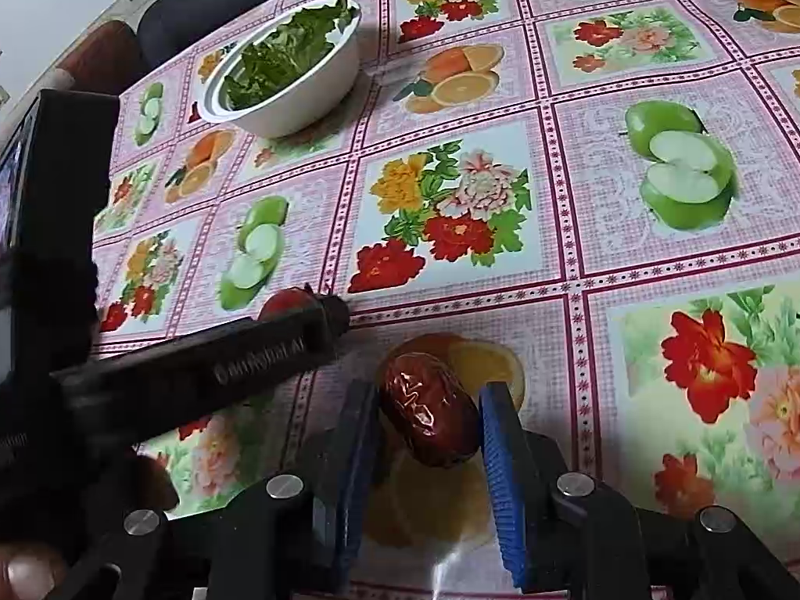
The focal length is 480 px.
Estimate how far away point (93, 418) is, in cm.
8.9
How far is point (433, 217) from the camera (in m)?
0.245
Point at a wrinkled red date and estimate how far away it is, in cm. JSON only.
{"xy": [427, 404], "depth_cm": 11.4}
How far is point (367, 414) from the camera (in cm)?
10.5
